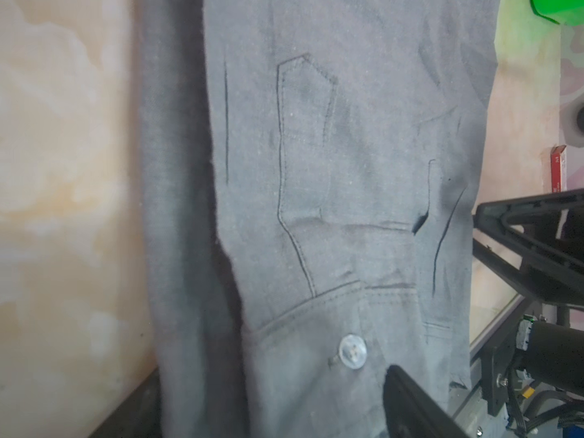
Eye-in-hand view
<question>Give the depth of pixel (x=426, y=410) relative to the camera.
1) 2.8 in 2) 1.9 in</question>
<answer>1)</answer>
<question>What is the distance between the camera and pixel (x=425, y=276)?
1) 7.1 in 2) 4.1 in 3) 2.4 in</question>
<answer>1)</answer>
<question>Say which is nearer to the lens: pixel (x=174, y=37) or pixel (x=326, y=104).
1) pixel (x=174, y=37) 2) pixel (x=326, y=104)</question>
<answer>1)</answer>
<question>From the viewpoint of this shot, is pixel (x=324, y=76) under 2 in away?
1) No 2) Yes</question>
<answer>1)</answer>
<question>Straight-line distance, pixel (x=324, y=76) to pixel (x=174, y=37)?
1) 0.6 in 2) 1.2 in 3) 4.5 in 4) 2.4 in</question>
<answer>4)</answer>
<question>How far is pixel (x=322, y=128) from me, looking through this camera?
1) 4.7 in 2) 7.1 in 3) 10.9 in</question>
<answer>1)</answer>
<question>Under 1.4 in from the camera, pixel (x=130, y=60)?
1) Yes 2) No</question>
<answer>2)</answer>
